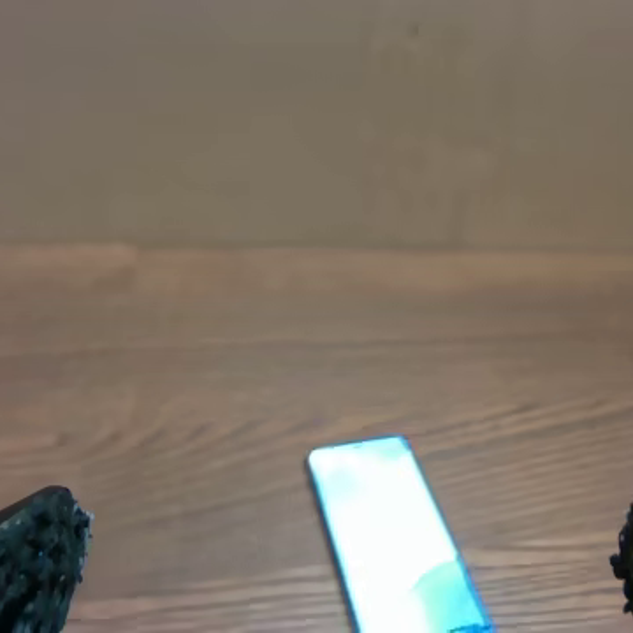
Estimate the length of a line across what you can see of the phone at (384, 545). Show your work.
Actual size ≈ 7.2 cm
Opposite edges: (339, 559), (445, 527)
Size in pixels = √((445 − 339)² + (559 − 527)²) = 111 px
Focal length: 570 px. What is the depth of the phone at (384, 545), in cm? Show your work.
Distance = focal length × actual size / size in pixels = 570 × 7.2 / 111 = 37.0 cm
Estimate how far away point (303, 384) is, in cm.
46.7
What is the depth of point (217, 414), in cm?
42.8
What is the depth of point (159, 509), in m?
0.360
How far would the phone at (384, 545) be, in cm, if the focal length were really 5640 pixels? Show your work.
Distance = focal length × actual size / size in pixels = 5640 × 7.2 / 111 = 365.8 cm
